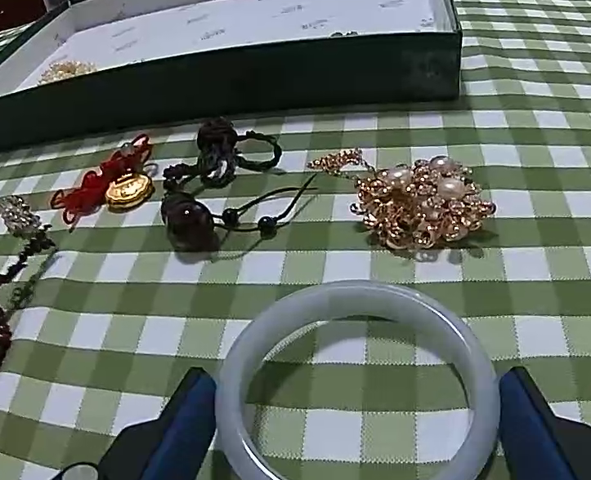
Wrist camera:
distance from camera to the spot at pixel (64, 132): 26.2 centimetres
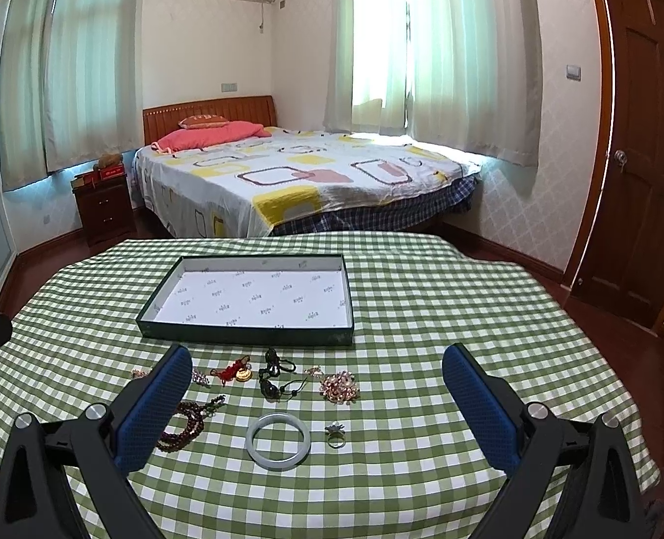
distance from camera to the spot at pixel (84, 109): 152.4 centimetres
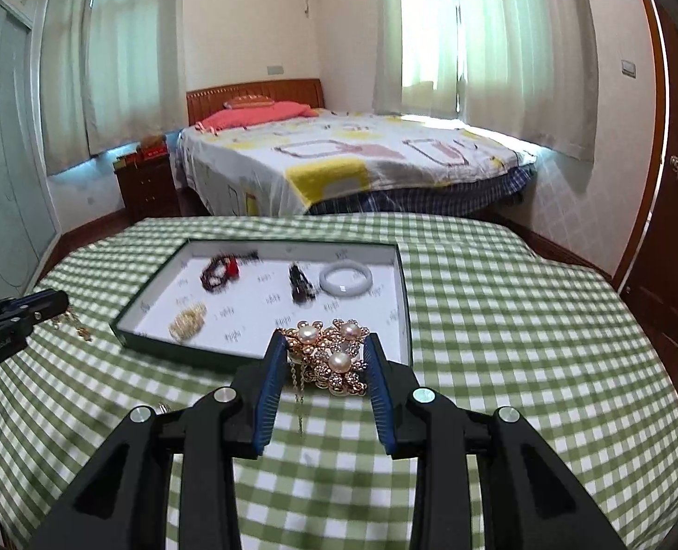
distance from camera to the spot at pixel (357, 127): 131.5 centimetres
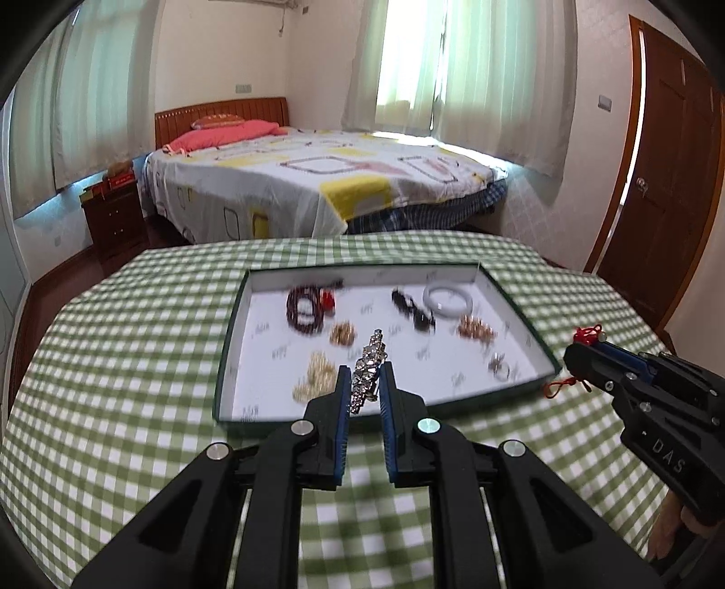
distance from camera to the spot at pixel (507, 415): 23.0 centimetres
